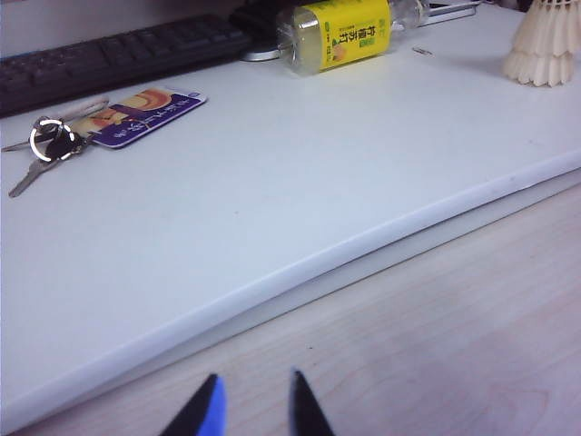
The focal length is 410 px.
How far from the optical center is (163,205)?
0.885 ft

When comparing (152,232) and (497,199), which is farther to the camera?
(497,199)

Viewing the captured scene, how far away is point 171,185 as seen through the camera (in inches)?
11.31

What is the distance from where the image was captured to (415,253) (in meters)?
0.292

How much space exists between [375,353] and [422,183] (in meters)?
0.112

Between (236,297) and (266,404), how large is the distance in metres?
0.063

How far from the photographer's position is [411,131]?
323 mm

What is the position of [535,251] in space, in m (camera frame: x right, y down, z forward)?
(0.169, 0.023, 0.296)

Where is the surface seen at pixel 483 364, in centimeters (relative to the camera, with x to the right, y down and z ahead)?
(10.4, 8.2, 23.3)

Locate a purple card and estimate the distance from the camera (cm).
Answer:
(146, 113), 36.7 cm

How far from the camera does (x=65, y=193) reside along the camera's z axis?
28.7cm

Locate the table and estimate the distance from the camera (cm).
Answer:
[273,209], 26.0 cm

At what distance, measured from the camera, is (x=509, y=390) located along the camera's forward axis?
22.1 cm

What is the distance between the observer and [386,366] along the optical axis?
236 mm

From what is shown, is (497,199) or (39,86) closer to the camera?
(497,199)

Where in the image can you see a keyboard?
(110, 54)

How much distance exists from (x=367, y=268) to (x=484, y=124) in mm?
155

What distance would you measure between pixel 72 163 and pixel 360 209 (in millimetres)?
225

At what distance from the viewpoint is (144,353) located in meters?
0.194

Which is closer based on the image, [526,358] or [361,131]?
[526,358]
